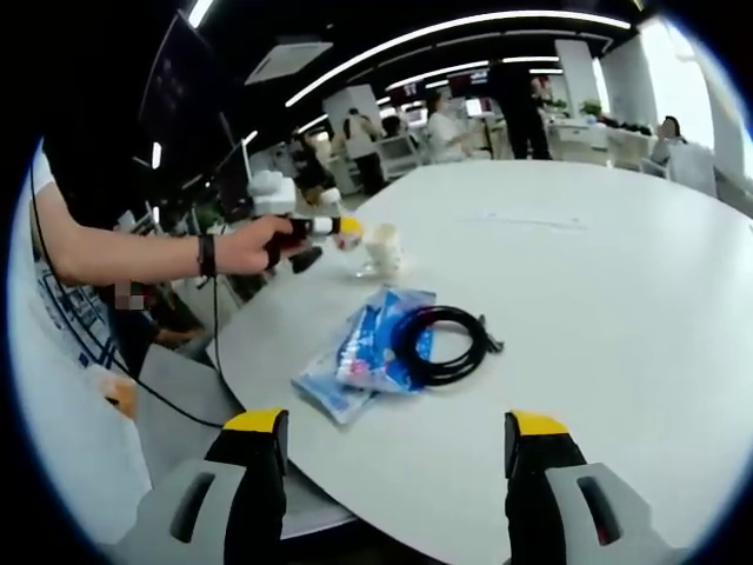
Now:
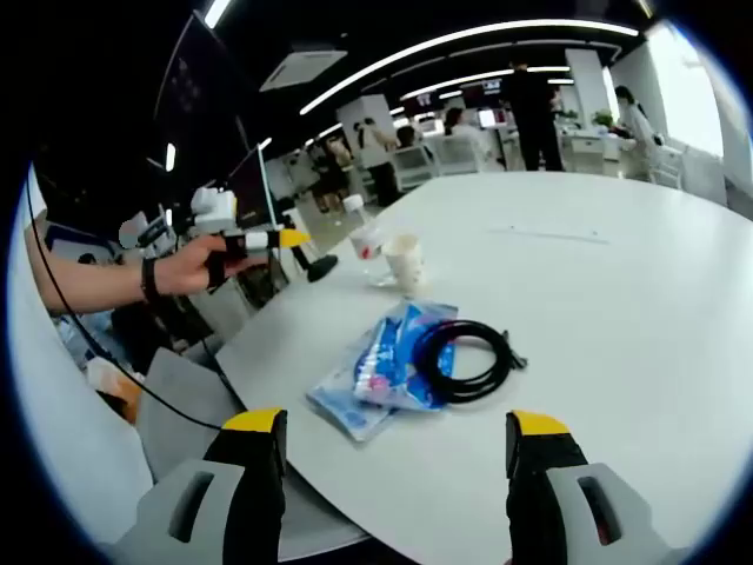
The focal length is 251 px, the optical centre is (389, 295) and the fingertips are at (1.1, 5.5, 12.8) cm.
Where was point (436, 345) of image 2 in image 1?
[415, 330]
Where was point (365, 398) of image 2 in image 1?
[347, 382]
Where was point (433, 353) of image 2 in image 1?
[412, 338]
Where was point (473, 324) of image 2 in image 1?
[450, 309]
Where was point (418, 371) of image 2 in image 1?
[397, 356]
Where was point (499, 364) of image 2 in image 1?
[475, 347]
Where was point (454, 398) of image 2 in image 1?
[432, 380]
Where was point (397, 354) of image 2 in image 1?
[376, 340]
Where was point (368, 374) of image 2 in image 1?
[350, 360]
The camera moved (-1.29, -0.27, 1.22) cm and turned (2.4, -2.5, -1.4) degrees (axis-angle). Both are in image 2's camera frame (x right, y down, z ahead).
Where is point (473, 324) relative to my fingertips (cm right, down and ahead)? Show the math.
Match in image 1: (450, 309)
Lens distortion: too large to triangulate
Depth by eye ≈ 29.5 cm
Right of the camera ≈ 10.4 cm
Down from the camera ≈ 3.5 cm
Offset = (right, down, depth) - fingertips = (10.4, 3.5, 29.5) - (1.1, 5.5, 12.8) = (9.3, -2.0, 16.7) cm
Would the fingertips close on that exact spot? no
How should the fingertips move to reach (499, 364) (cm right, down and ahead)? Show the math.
Match in image 1: (475, 347)
Lens distortion: too large to triangulate
Depth by eye ≈ 25.2 cm
Right of the camera ≈ 12.3 cm
Down from the camera ≈ 7.6 cm
Offset = (right, down, depth) - fingertips = (12.3, 7.6, 25.2) - (1.1, 5.5, 12.8) = (11.2, 2.1, 12.4) cm
Would the fingertips close on that exact spot? no
